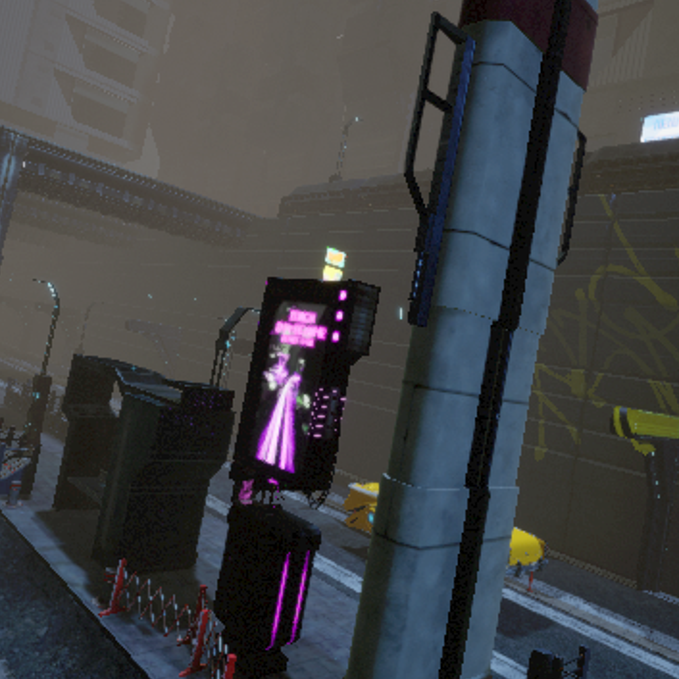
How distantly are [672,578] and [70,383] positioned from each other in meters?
17.4

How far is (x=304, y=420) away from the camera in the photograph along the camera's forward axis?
377 inches

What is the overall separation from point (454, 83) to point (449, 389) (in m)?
3.54

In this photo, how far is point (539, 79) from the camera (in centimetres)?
757

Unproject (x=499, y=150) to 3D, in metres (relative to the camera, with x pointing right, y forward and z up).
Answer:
(1.88, 7.11, 2.23)

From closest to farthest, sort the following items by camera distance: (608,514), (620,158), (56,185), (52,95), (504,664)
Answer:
(504,664)
(608,514)
(620,158)
(56,185)
(52,95)

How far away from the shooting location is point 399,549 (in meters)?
6.90

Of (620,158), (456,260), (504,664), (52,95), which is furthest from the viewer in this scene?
(52,95)

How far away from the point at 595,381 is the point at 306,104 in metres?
46.1

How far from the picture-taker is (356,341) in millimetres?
9172

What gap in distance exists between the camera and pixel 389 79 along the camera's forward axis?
48.5 meters

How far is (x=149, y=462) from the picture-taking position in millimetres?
11852

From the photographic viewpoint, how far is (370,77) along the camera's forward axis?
4954 cm

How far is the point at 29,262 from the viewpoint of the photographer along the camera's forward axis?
66248mm

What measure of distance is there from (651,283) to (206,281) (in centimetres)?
2725

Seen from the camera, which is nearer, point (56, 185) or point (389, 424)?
point (389, 424)

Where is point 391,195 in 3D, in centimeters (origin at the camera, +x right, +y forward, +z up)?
(250, 2890, 688)

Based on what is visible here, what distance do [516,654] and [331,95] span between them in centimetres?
5454

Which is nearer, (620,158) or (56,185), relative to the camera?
(620,158)

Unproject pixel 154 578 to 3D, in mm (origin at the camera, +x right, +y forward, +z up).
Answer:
(-3619, 12421, -4681)

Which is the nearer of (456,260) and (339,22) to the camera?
(456,260)

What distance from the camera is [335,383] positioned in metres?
9.40

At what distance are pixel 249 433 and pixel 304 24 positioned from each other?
55003mm
